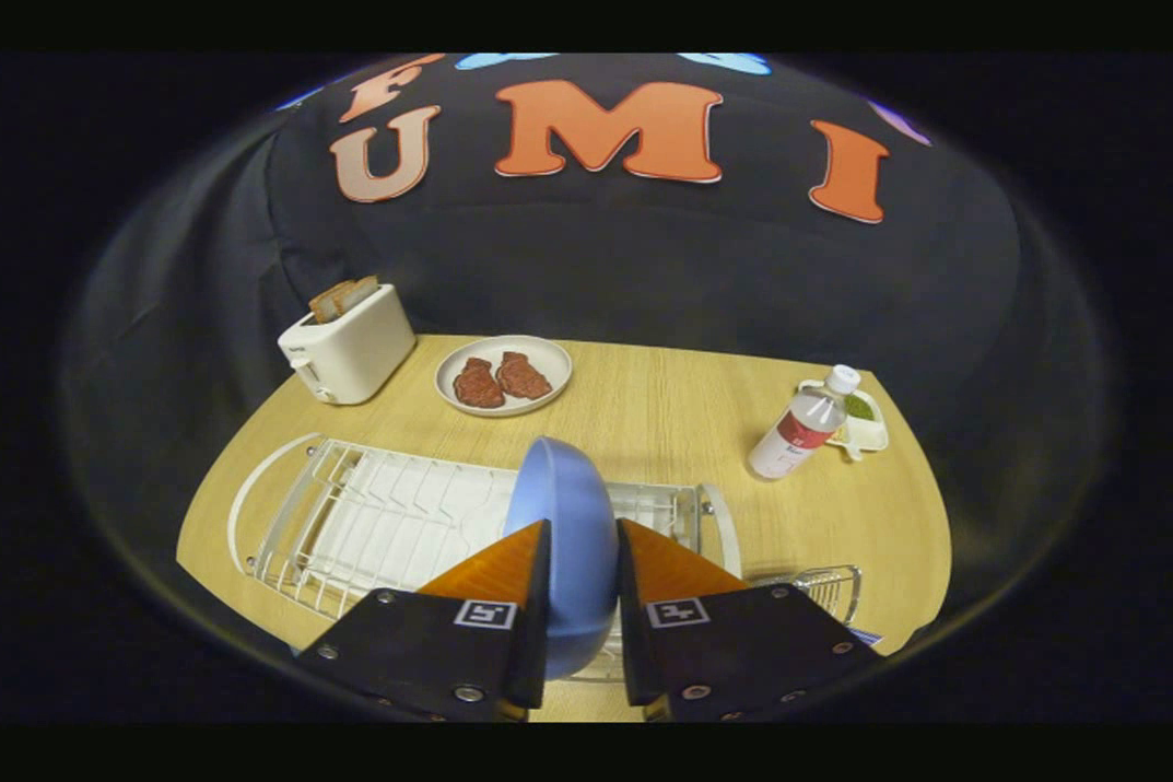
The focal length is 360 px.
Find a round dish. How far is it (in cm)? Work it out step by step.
Position in the image: (549, 359)
Endpoints: (436, 375), (570, 375)
Apparent span = 570 - 436 = 134 px
Actual span: about 19.4 cm
Depth = focal length * actual span / apparent span = 360 * 19.4 / 134 = 52.1 cm
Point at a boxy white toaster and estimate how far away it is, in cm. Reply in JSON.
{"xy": [345, 353], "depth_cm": 39.9}
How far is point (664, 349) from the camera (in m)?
0.555
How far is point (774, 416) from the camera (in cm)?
45.2
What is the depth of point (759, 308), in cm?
50.3
